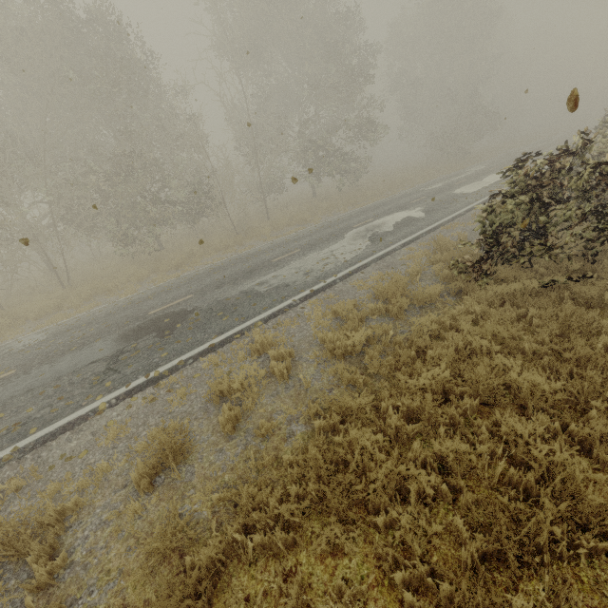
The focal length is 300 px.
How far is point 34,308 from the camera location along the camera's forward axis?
42.9 feet

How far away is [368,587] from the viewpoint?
118 inches

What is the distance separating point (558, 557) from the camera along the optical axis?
288 centimetres

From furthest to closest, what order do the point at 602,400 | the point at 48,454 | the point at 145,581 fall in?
the point at 48,454 → the point at 602,400 → the point at 145,581

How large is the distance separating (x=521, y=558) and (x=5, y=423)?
28.4ft

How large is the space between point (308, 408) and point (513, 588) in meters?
3.08

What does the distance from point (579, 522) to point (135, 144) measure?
20.9 m

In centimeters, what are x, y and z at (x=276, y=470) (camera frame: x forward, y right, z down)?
(429, -38, 235)

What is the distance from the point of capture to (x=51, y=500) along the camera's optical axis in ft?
14.6

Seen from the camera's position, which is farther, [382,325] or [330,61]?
[330,61]

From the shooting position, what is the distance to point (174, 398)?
6039mm

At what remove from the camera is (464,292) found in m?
7.36

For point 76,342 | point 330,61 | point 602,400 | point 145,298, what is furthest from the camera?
point 330,61

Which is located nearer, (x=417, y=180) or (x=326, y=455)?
(x=326, y=455)

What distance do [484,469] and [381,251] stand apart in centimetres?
839

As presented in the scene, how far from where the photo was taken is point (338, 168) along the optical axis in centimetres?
2402

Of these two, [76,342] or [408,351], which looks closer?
[408,351]

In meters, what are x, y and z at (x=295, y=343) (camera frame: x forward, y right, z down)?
(6.98, -0.19, 0.90)

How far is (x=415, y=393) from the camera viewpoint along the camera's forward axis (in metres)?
4.82

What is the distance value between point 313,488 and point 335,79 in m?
25.0

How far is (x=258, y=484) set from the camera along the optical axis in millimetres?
3939

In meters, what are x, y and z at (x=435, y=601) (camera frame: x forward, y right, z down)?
(2.68, 1.16, 2.62)
